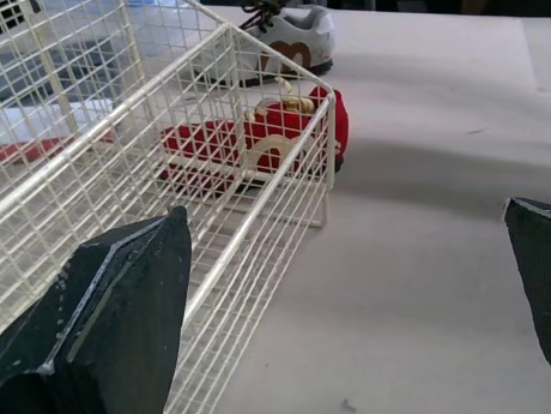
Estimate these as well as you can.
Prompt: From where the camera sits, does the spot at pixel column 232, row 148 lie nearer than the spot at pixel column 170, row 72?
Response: Nope.

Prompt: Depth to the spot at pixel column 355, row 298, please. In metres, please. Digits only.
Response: 0.290

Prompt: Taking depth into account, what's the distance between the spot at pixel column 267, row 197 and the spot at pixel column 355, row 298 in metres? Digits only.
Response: 0.097

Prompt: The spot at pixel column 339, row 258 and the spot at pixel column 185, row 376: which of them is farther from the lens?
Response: spot at pixel column 339, row 258

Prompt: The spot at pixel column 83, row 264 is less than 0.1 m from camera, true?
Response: Yep.

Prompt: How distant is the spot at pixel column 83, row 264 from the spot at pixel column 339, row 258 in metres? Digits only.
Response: 0.258

